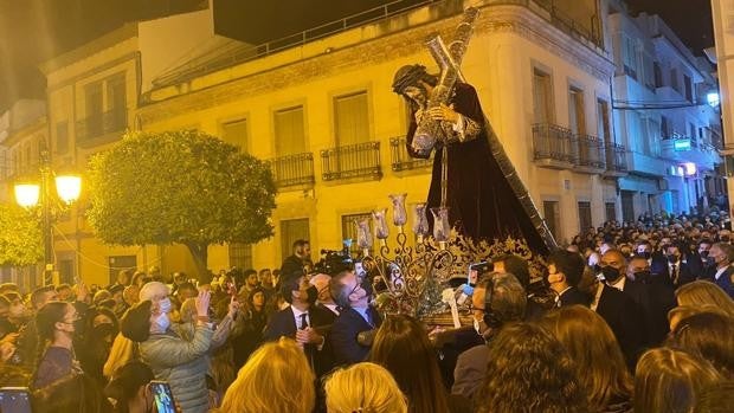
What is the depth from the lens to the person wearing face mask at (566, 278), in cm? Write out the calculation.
Edge pixels: (561, 249), (570, 305)
True size across the view ≈ 36.3 cm
Size in pixels = √((570 − 561)² + (305 − 249)²) = 57 px
Focal length ≈ 660 px
Depth = focal length × true size / size in pixels = 660 × 36.3 / 57 = 420.3 cm
